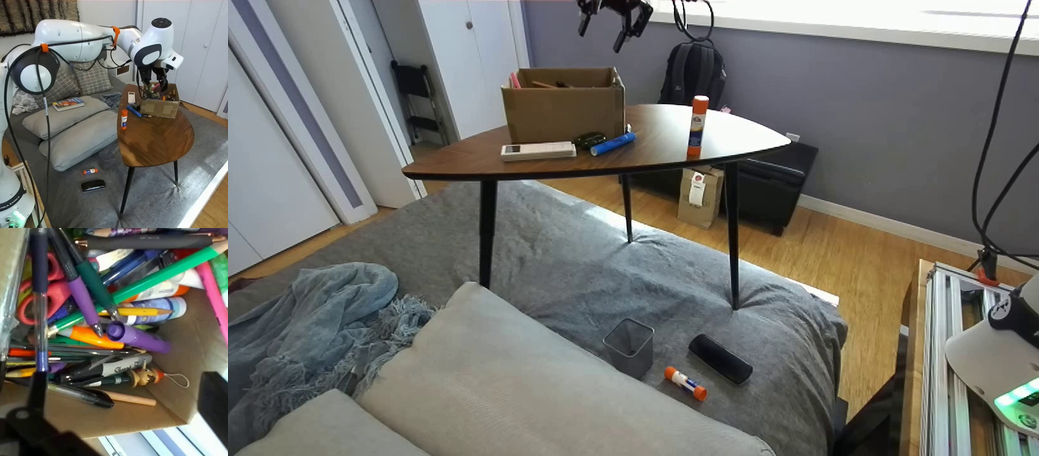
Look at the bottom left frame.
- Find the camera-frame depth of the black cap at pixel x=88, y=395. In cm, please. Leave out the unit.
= 33.2
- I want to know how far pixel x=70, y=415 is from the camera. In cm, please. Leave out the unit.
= 30.9
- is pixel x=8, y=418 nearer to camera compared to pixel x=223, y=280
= Yep.
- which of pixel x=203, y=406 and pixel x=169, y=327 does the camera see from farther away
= pixel x=169, y=327
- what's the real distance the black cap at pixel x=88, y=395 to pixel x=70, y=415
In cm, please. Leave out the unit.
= 3.1
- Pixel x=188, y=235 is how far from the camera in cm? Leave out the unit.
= 26.5
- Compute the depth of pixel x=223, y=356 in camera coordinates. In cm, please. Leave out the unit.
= 33.0
